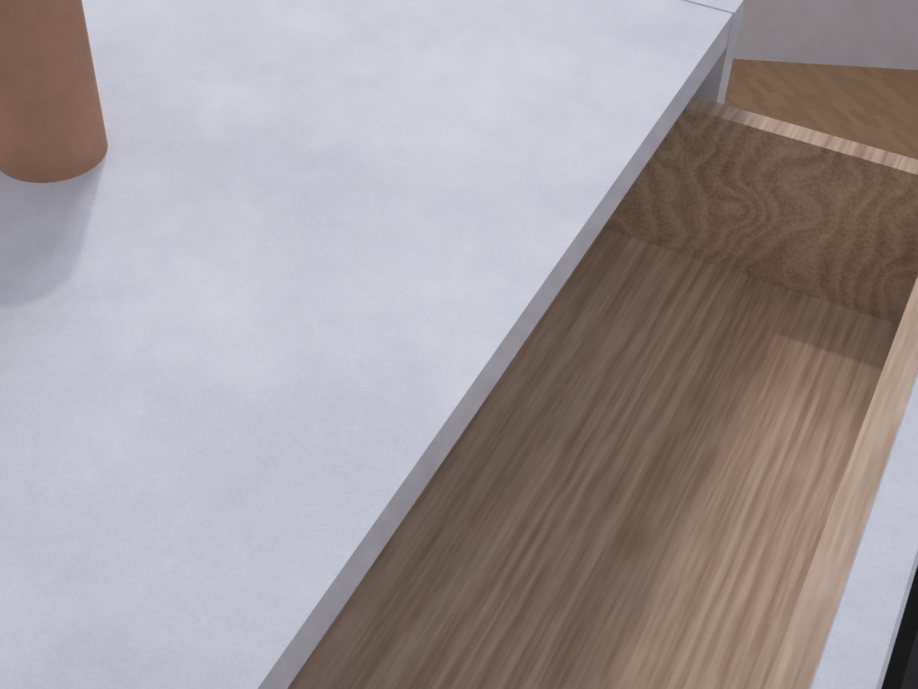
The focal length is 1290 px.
Which sits in front relative to the camera, the spot at pixel <793, 82> or the spot at pixel <636, 402>?
=> spot at pixel <636, 402>
Which sits in front relative to the camera, the spot at pixel <29, 284> or the spot at pixel <461, 40>?
=> spot at pixel <29, 284>
Which sits in front relative to the camera, the spot at pixel <608, 243> or the spot at pixel <292, 433>?
=> spot at pixel <292, 433>
What depth does the camera see the spot at pixel <515, 180> at, in cm? No need to be exact.
=> 34
